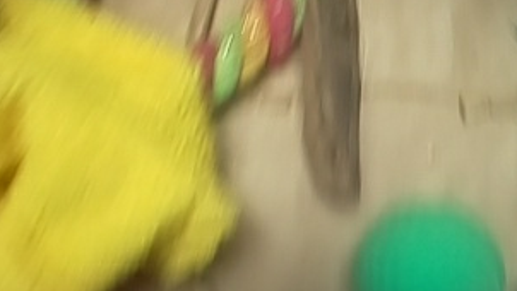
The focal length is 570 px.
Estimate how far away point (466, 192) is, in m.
0.17
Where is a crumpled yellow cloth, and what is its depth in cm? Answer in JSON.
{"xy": [21, 170], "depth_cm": 11.1}
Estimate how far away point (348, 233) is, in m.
0.17
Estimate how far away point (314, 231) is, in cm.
16.9
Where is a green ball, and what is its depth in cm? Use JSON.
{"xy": [428, 278], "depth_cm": 14.3}
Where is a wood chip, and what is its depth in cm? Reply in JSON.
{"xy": [332, 81], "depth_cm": 16.2}
